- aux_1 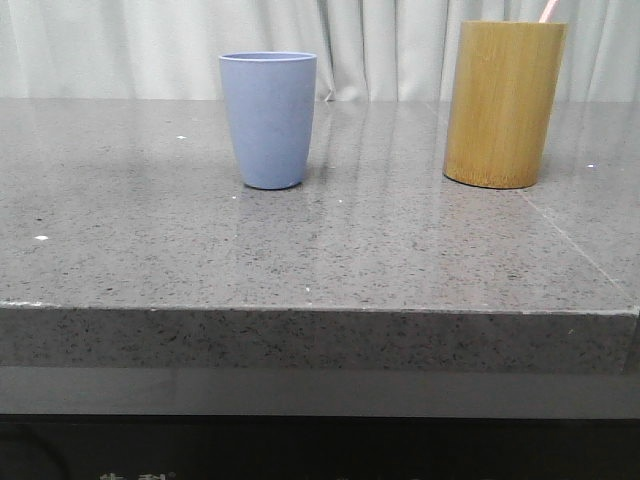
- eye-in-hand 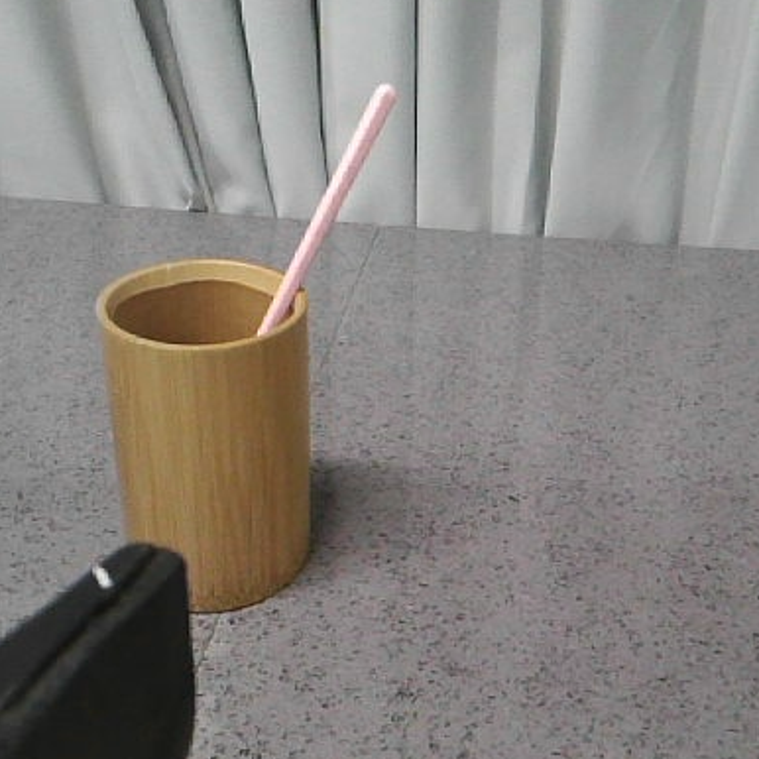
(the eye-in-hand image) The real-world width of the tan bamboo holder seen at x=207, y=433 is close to 77 mm.
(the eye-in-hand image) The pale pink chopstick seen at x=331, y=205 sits 382 mm from the camera.
